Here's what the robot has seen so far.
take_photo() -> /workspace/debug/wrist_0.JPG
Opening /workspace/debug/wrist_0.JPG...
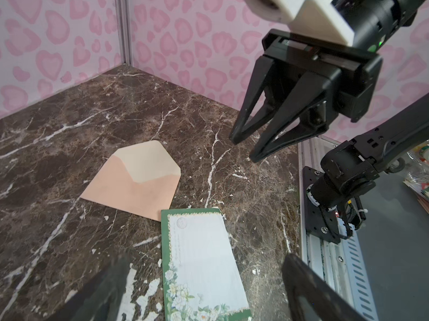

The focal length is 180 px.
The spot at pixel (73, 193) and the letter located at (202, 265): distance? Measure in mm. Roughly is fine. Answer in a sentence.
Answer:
The distance of the spot at pixel (73, 193) from the letter located at (202, 265) is about 263 millimeters.
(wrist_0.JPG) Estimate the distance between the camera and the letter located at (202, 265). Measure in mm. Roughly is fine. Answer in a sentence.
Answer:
The letter located at (202, 265) appears at a camera distance of 302 millimeters.
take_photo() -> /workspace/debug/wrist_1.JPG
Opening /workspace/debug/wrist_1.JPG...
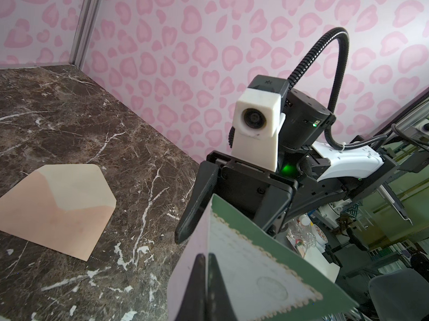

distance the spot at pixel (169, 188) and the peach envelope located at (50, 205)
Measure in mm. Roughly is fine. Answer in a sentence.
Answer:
The Euclidean distance from the spot at pixel (169, 188) to the peach envelope located at (50, 205) measures 276 millimeters.
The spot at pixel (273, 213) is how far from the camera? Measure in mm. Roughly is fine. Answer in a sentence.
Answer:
The spot at pixel (273, 213) appears at a camera distance of 158 millimeters.
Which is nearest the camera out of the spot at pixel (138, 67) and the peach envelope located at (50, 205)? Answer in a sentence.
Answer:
Depth-wise, of the spot at pixel (138, 67) and the peach envelope located at (50, 205), the nearer is the peach envelope located at (50, 205).
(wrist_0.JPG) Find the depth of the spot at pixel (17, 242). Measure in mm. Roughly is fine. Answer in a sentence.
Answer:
The spot at pixel (17, 242) lies at roughly 253 millimeters from the camera.
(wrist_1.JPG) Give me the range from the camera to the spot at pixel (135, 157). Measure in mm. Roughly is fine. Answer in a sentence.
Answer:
The spot at pixel (135, 157) appears at a camera distance of 526 millimeters.
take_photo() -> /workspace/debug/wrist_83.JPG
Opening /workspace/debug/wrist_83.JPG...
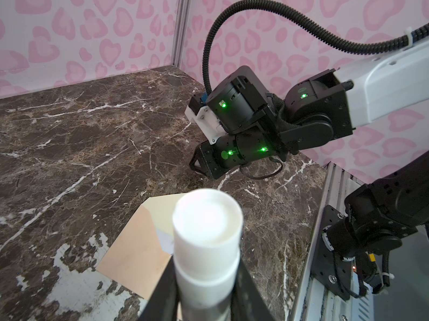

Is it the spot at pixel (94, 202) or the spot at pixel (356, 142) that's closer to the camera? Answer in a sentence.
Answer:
Of the spot at pixel (94, 202) and the spot at pixel (356, 142), the one in front from the camera's view is the spot at pixel (94, 202).
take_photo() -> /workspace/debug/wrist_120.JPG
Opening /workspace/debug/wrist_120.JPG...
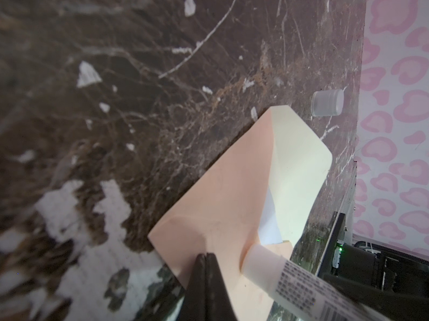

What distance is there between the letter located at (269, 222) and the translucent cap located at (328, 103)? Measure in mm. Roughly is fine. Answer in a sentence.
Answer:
A string stretched from the letter located at (269, 222) to the translucent cap located at (328, 103) would measure 137 millimeters.
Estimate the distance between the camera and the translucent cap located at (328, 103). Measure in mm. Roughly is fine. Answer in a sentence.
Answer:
The translucent cap located at (328, 103) is at a depth of 197 millimeters.
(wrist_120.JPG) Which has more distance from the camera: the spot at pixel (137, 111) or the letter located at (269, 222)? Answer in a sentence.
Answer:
Depth comparison of the letter located at (269, 222) and the spot at pixel (137, 111): the farther is the letter located at (269, 222).
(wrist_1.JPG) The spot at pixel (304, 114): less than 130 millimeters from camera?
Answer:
No.
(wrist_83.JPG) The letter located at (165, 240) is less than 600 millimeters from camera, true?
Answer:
Yes.
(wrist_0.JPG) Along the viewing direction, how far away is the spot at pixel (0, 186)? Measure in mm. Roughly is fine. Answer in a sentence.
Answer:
The spot at pixel (0, 186) has a depth from the camera of 295 millimeters.
